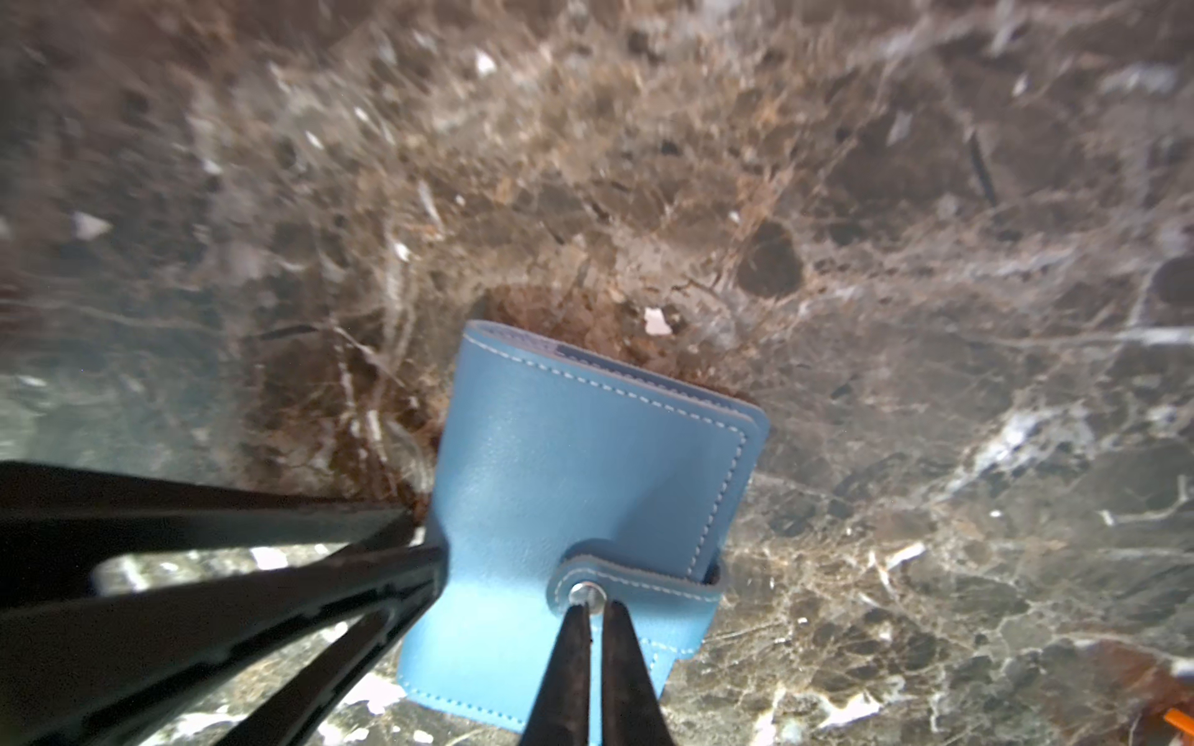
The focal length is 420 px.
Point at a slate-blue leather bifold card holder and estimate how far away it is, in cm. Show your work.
Location: (594, 467)
Edges: (431, 506), (722, 588)
Span in the image = sqrt((722 - 431)**2 + (588 - 506)**2) = 302 px
Actual span ~ 7.7 cm
Depth = focal length * actual span / span in the image = 420 * 7.7 / 302 = 10.7 cm
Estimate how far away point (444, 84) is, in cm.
9.6
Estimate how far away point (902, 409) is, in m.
0.11
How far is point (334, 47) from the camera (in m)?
0.10
